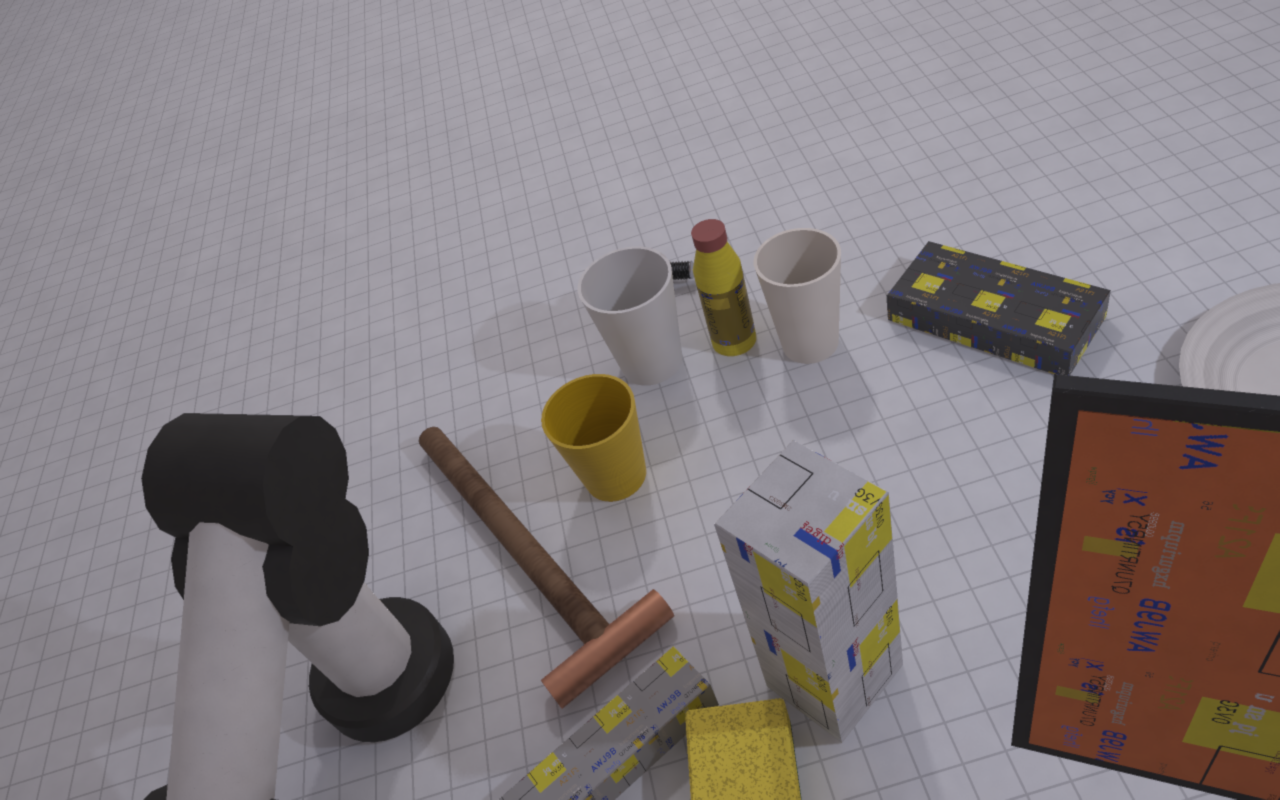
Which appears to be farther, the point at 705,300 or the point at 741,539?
the point at 705,300

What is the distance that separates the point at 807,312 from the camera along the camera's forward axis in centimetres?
84.2

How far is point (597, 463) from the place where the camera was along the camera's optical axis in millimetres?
796

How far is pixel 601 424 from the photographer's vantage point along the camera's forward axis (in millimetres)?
862

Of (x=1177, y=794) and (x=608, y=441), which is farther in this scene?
(x=608, y=441)

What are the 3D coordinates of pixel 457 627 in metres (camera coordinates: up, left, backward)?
(-0.189, 0.152, -0.805)

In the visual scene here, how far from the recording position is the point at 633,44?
4.489ft

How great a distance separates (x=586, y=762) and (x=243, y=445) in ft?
1.020

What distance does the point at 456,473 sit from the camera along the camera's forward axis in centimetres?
88.4

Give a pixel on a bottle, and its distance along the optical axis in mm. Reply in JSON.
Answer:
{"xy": [722, 290], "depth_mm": 867}

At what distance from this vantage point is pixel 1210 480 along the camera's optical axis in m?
0.329

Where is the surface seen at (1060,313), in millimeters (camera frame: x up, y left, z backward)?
(74, -359, -826)

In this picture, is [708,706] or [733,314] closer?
[708,706]

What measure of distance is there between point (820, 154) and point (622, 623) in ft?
2.028

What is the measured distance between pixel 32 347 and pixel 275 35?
2.431 feet

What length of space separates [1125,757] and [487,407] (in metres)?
0.637

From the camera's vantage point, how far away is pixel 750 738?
2.125 ft

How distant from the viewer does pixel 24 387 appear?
117.7 cm
